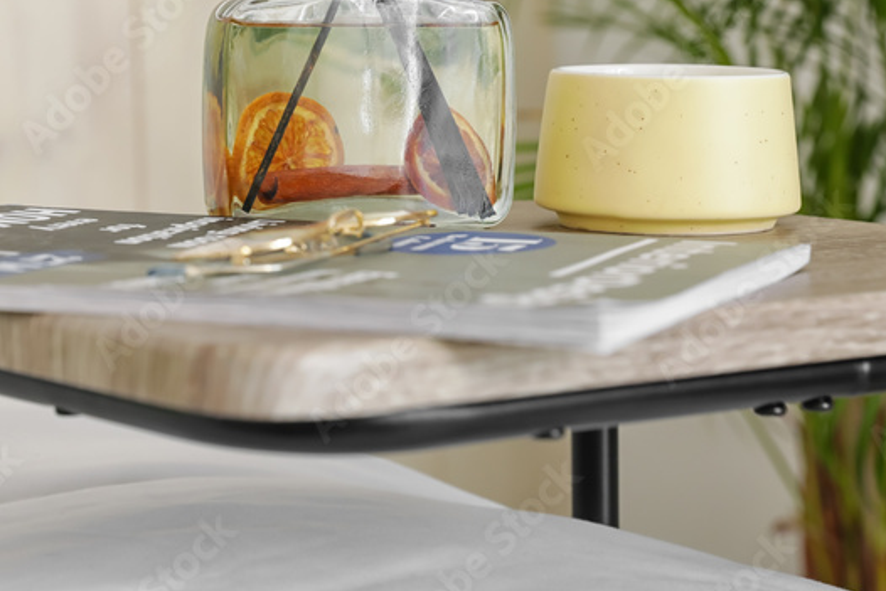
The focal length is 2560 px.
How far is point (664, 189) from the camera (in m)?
0.803
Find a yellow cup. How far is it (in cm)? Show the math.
Pixel: (669, 149)
Edges: (541, 149), (794, 152)
Apparent span = sqrt((794 - 541)**2 + (152 - 149)**2) = 253 px
Real span ~ 8.0 cm
Distance = focal length * real span / apparent span = 2560 * 8.0 / 253 = 80.9 cm
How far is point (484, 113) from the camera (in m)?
0.816
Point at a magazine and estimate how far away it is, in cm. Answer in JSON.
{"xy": [292, 297], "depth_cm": 63.0}
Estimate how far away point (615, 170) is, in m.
0.812
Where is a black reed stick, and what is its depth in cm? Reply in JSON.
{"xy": [403, 39], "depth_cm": 79.9}
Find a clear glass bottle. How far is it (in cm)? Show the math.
Pixel: (359, 88)
Edges: (208, 81), (511, 95)
Apparent span = sqrt((511 - 208)**2 + (95 - 81)**2) = 303 px
Real span ~ 9.6 cm
Distance = focal length * real span / apparent span = 2560 * 9.6 / 303 = 81.1 cm
